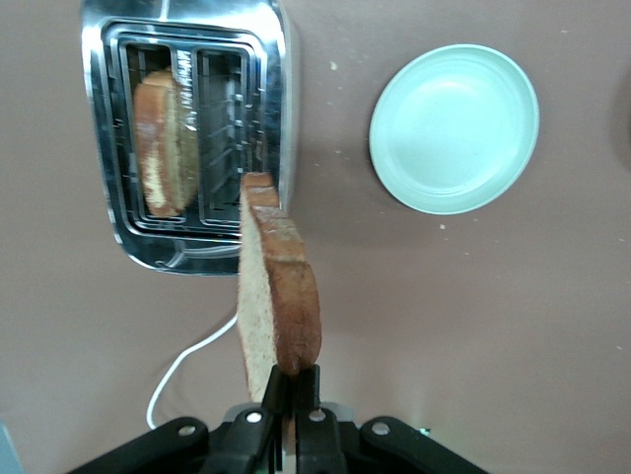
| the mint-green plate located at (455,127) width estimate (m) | 0.20 |
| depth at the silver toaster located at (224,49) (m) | 0.28 |
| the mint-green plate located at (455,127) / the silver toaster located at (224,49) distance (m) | 0.30 |
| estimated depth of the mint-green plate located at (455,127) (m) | 0.47 |
